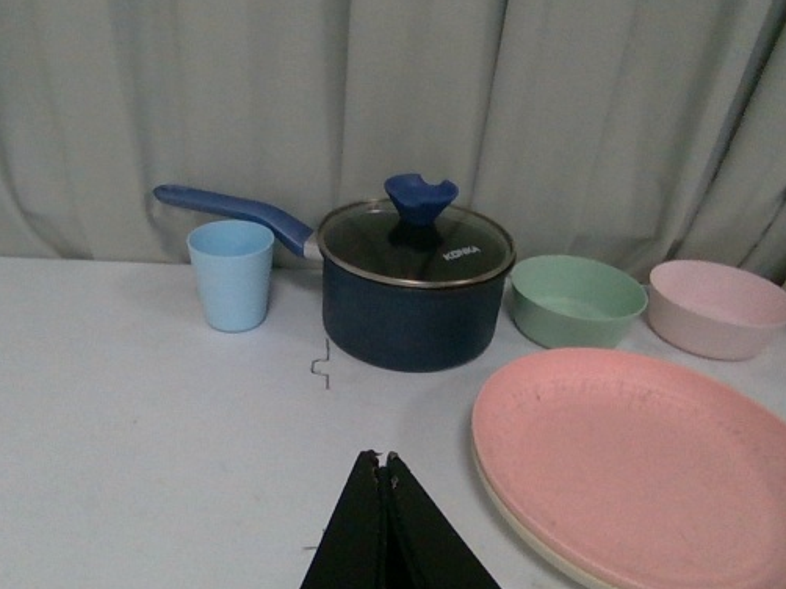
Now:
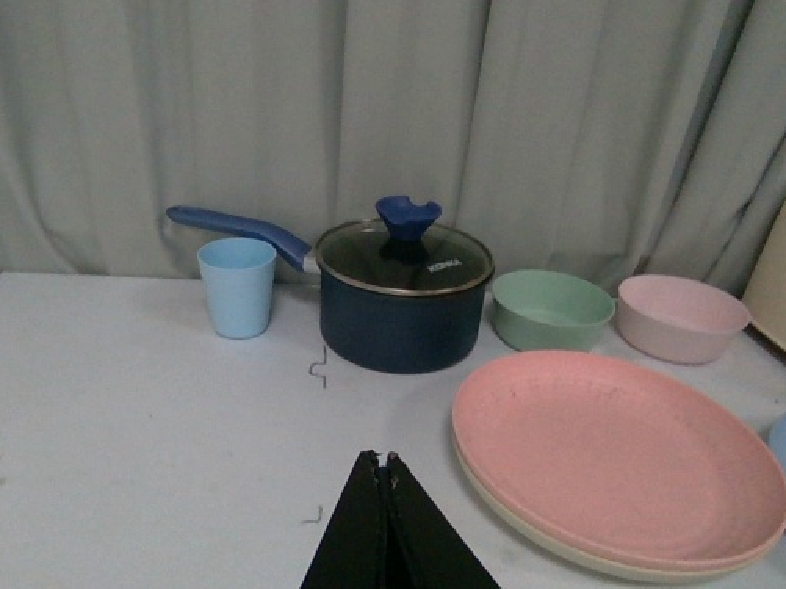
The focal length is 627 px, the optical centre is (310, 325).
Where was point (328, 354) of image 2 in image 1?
[331, 350]
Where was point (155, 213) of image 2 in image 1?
[142, 194]
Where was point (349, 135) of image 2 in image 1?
[355, 106]
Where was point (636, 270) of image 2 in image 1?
[668, 254]
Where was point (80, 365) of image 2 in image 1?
[59, 363]
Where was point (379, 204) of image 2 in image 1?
[388, 183]
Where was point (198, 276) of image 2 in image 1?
[188, 262]
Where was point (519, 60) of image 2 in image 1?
[547, 20]
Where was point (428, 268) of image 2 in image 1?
[442, 256]
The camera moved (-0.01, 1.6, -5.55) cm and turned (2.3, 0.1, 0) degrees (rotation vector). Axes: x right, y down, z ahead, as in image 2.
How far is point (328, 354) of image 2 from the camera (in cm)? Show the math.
Match in image 1: (331, 350)
Lens distortion: small
With the camera's turn undone = (331, 350) rotated by (-2.3, -0.1, 0) degrees = (330, 375)
Parallax in y = 375 - 354 = 21 px
Pixels from centre = 375 - 325 = 50 px
Depth = (focal length · move down - pixels from centre · move ahead) / parallax = (627 · 1.6 - 50 · (-5.55)) / 21 = (1003.2 - (-277.5)) / 21 = 1280.7 / 21 = 61.0 cm
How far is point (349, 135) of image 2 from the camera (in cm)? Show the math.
Match in image 1: (355, 106)
Lens distortion: small
With the camera's turn undone = (355, 106) rotated by (-2.3, -0.1, 0) degrees = (353, 134)
Parallax in x = 353 - 349 = 4 px, too small to triangulate
Depth ≈ 61.2 cm
